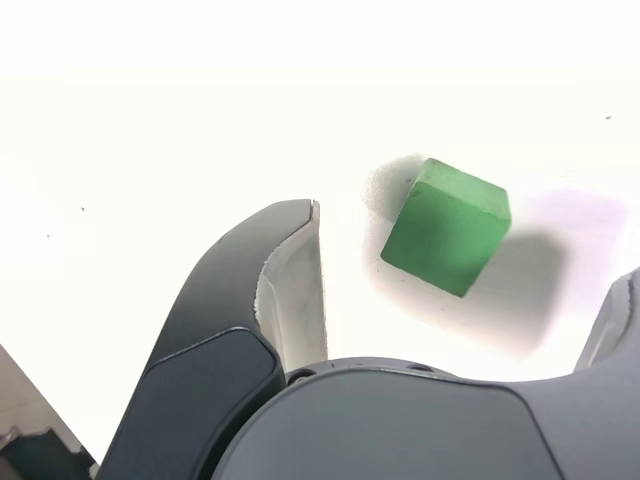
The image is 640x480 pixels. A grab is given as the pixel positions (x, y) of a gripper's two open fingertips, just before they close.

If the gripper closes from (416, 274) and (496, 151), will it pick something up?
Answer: Yes

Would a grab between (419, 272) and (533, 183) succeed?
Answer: Yes

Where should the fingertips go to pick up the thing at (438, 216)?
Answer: [[385, 188], [511, 245]]

